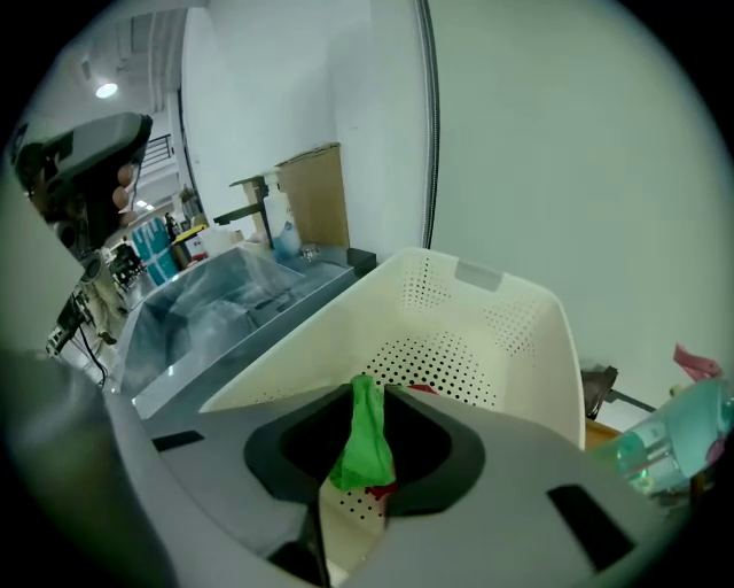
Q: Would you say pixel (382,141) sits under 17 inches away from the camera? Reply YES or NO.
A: YES
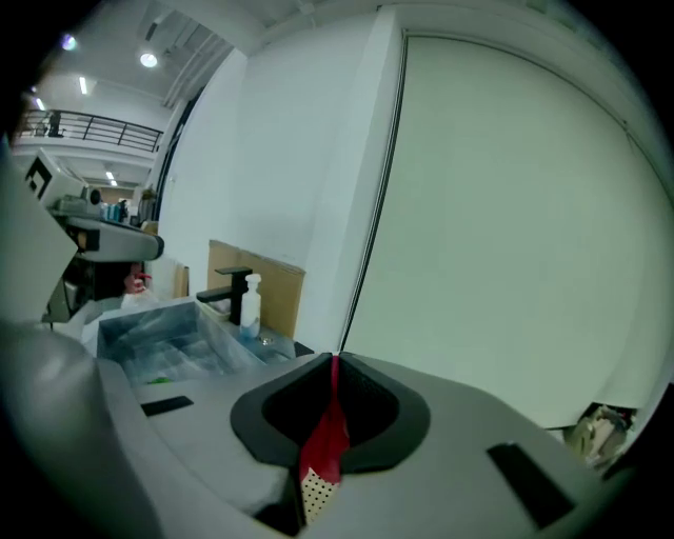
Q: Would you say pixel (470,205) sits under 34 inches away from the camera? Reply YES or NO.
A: YES
